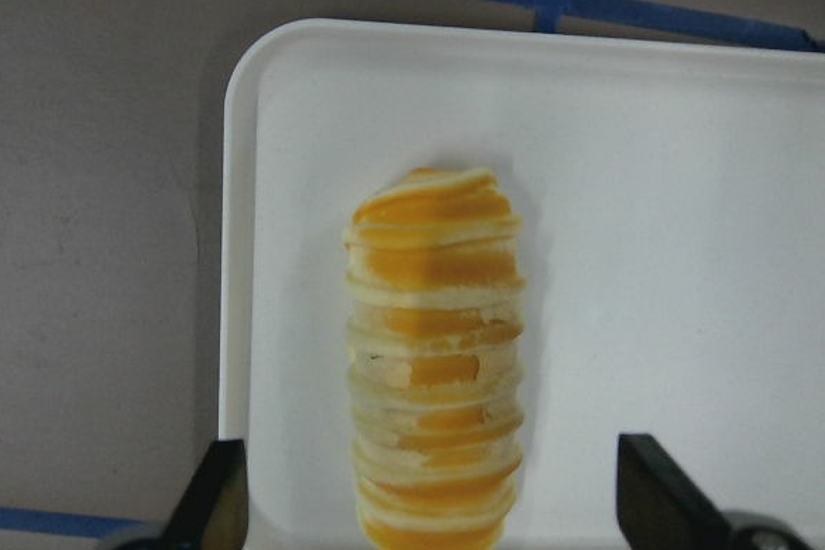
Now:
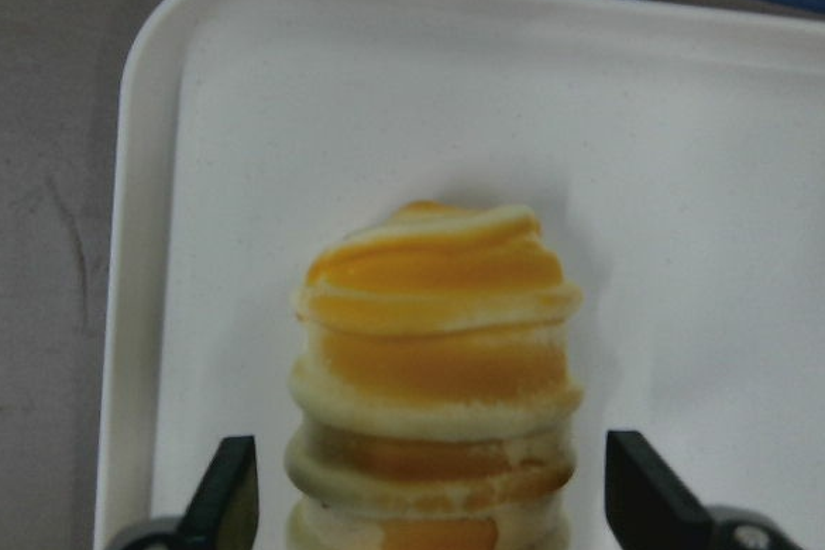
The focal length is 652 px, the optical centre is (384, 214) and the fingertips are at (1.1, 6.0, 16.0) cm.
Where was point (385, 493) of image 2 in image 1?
[412, 342]
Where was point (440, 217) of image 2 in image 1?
[435, 178]
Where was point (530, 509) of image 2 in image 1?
[498, 350]
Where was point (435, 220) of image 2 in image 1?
[432, 179]
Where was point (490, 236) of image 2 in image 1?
[466, 187]
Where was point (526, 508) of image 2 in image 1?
[495, 349]
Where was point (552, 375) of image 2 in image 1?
[506, 269]
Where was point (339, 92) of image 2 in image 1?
[362, 99]
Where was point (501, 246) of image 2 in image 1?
[473, 193]
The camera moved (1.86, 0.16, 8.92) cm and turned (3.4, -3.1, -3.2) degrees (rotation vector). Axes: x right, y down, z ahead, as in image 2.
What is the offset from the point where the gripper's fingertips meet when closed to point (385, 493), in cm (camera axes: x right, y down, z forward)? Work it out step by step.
Match in image 1: (412, 342)
Lens distortion: small
Without the rotation = (412, 342) rotated by (-3.4, 3.1, 3.2) degrees = (440, 386)
Parallax in y = 386 − 493 = -107 px
Pixels from centre = 386 − 214 = 172 px
Depth = (focal length × move down − pixels from centre × move ahead) / parallax = (652 × 0.16 − 172 × 8.92) / (-107) = (104.32 − 1534.24) / (-107) = -1429.92 / (-107) = 13.4 cm
Right of the camera = (x − centre x) × depth / focal length = (385 − 384) × 13.4 / 652 = 0.0 cm
Down from the camera = (y − centre y) × depth / focal length = (493 − 214) × 13.4 / 652 = 5.7 cm
From the fingertips = (right, down, depth) − fingertips = (0.0, 5.7, 13.4) − (1.1, 6.0, 16.0) = (-1.1, -0.3, -2.6) cm
Is that point where the fingertips would close? maybe
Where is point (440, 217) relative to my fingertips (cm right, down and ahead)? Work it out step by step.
Match in image 1: (435, 178)
Lens distortion: small
Without the rotation = (435, 178) rotated by (-3.4, 3.1, 3.2) degrees = (471, 221)
Parallax in x = 471 − 440 = 31 px
Pixels from centre = 471 − 384 = 87 px
Depth = (focal length × move right − pixels from centre × move ahead) / parallax = (652 × 1.86 − 87 × 8.92) / 31 = (1212.72 − 776.04) / 31 = 436.68 / 31 = 14.1 cm
Right of the camera = (x − centre x) × depth / focal length = (440 − 384) × 14.1 / 652 = 1.2 cm
Down from the camera = (y − centre y) × depth / focal length = (217 − 214) × 14.1 / 652 = 0.1 cm
From the fingertips = (right, down, depth) − fingertips = (1.2, 0.1, 14.1) − (1.1, 6.0, 16.0) = (0.1, -5.9, -1.9) cm
Is that point where the fingertips would close? no
